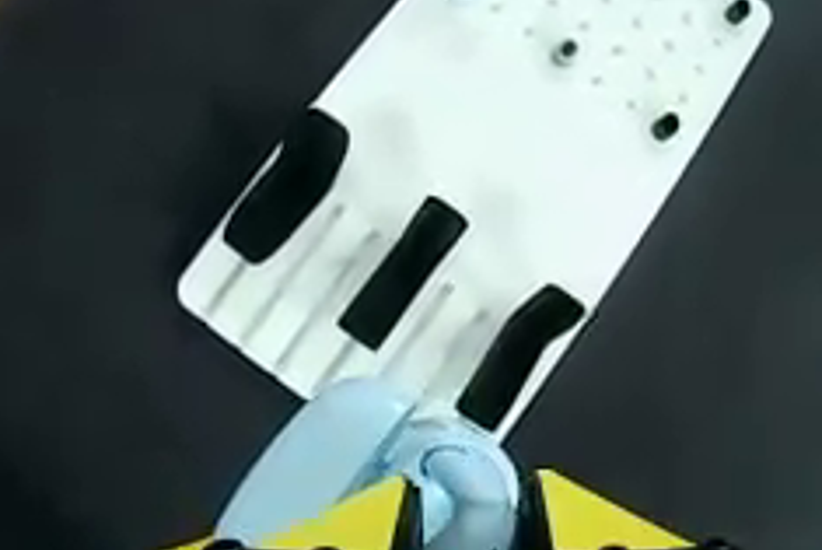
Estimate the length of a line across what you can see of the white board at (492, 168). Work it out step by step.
Actual span ≈ 15.8 cm
Edges: (350, 61), (621, 265)
Apparent span = √((621 - 350)² + (265 - 61)²) = 339 px
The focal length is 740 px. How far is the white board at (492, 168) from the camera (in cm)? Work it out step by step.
Depth = focal length × actual span / apparent span = 740 × 15.8 / 339 = 34.5 cm
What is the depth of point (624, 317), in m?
0.34
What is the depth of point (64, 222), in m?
0.31
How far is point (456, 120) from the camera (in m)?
0.34
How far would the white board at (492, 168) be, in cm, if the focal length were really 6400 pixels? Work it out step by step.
Depth = focal length × actual span / apparent span = 6400 × 15.8 / 339 = 298.3 cm
